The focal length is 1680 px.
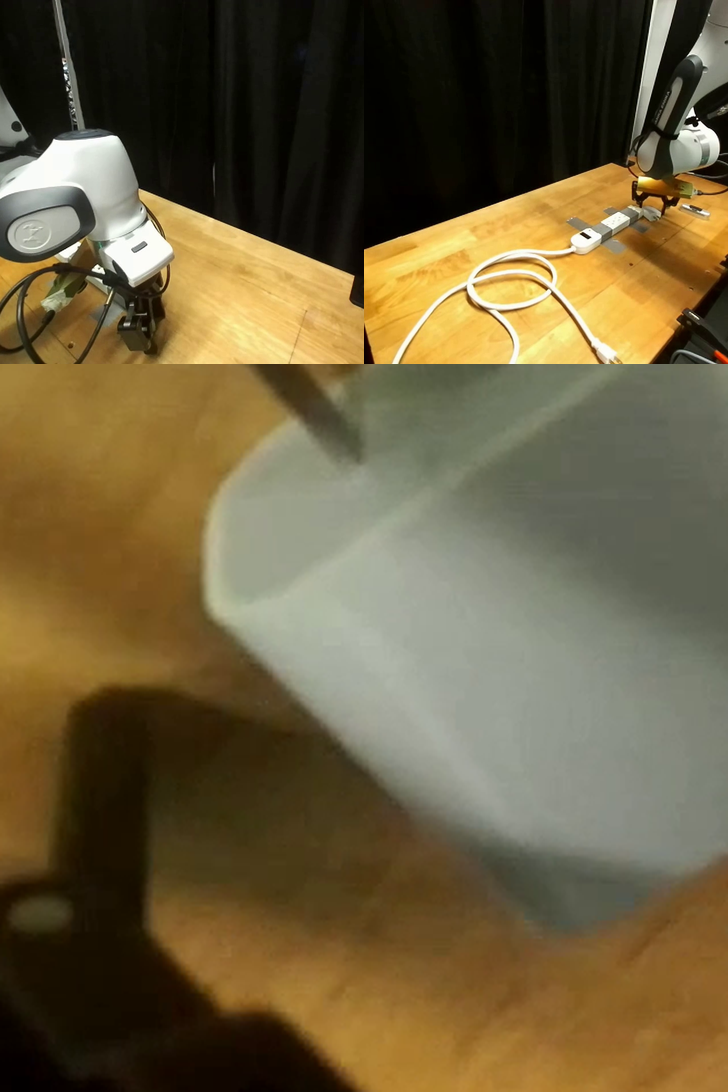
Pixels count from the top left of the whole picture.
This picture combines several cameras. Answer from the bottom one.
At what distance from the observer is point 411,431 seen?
0.411 feet

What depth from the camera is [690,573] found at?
123mm

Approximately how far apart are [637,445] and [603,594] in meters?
0.012

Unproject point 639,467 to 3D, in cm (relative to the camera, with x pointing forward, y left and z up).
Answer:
(11.8, -1.9, 1.8)

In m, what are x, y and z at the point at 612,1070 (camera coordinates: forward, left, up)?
(0.191, -0.027, -0.038)

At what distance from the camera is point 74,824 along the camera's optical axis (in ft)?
0.445

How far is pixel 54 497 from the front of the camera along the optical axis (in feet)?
0.472

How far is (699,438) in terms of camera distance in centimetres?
11.8

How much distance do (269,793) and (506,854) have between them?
0.114 feet

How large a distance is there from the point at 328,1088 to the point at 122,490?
67mm

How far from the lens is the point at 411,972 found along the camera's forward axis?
7.11 inches

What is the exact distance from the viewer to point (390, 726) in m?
0.129

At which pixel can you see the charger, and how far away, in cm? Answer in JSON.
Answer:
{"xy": [610, 580], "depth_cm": 12.2}

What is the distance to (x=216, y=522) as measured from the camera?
5.37 inches
